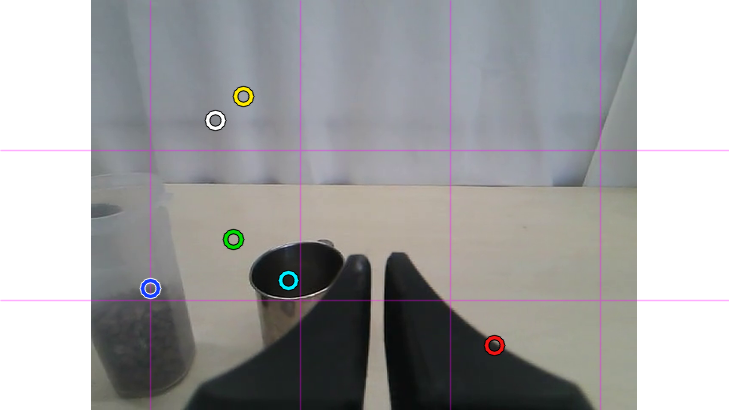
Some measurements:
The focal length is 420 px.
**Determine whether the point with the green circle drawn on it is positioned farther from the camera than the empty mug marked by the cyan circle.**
yes

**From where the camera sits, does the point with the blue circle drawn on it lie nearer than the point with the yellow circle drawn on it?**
yes

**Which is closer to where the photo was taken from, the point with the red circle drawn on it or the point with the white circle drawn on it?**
the point with the red circle drawn on it

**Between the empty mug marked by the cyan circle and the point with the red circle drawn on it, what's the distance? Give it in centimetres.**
35.7 cm

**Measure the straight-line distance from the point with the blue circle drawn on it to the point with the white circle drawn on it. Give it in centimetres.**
45.7 cm

